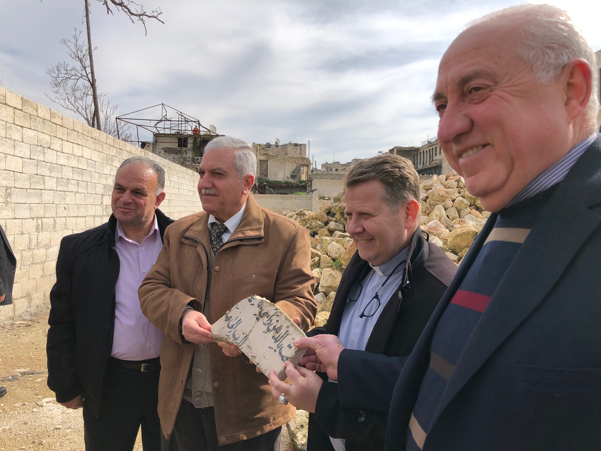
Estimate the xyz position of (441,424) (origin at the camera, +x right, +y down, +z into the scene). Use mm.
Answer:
(295, 416, 724)

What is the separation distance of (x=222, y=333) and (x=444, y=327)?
1.08 m

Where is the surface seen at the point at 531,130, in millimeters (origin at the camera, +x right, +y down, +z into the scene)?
(488, -201, 729)

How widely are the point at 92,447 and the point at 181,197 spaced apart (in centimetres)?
1132

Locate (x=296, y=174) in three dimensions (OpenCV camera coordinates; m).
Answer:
(-0.39, -5.36, 36.28)

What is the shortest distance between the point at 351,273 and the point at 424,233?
43 cm

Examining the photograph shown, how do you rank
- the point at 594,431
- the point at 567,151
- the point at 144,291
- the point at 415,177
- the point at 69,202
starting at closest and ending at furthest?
the point at 594,431 < the point at 567,151 < the point at 415,177 < the point at 144,291 < the point at 69,202

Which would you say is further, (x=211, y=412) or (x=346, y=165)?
(x=346, y=165)

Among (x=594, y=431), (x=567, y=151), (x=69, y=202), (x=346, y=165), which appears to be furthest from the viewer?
(x=346, y=165)

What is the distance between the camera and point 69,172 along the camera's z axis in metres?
6.13

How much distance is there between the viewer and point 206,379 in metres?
1.90

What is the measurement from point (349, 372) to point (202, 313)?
0.97 meters

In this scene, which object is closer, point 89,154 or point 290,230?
point 290,230

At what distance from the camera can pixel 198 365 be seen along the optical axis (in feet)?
6.31

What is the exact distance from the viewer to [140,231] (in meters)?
2.44

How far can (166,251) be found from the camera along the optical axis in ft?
7.04

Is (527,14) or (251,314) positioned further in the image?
(251,314)

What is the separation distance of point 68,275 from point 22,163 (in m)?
4.12

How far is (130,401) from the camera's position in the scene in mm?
2133

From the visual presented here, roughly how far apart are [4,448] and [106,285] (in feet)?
6.49

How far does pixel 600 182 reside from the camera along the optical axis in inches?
25.8

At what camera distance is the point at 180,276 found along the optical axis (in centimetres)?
202

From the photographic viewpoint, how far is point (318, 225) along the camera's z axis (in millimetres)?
9977
